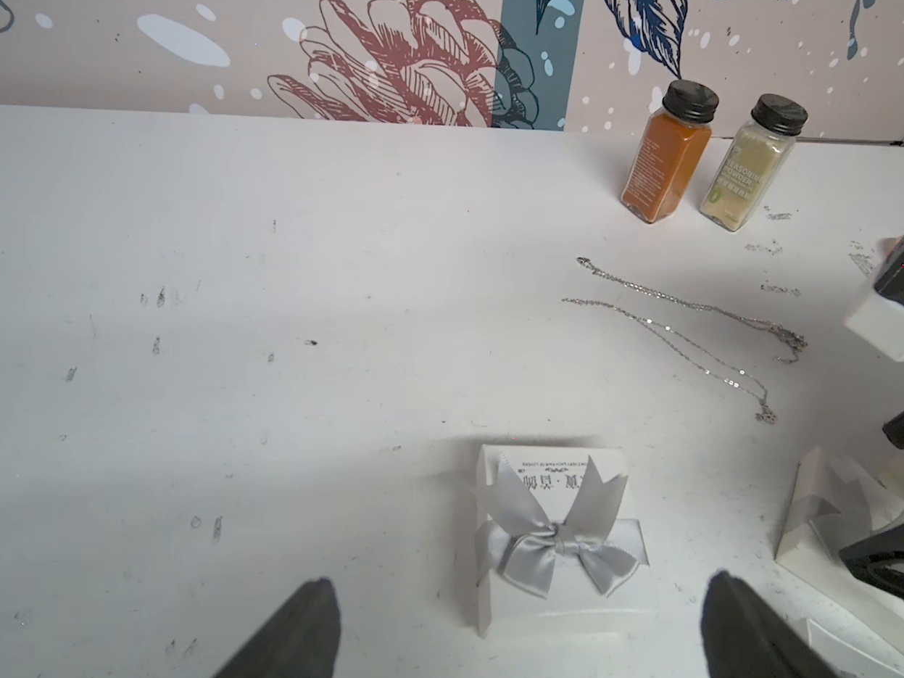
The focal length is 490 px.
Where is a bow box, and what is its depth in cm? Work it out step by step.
Pixel: (567, 579)
Edge pixels: (475, 542), (641, 536)
Size in pixels = sqrt((641 - 475)**2 + (542 - 536)**2) = 166 px
Actual size ~ 7.7 cm
Depth = focal length * actual size / size in pixels = 490 * 7.7 / 166 = 22.7 cm
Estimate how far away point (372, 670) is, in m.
0.207
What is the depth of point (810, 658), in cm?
7.2
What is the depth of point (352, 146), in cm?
44.9
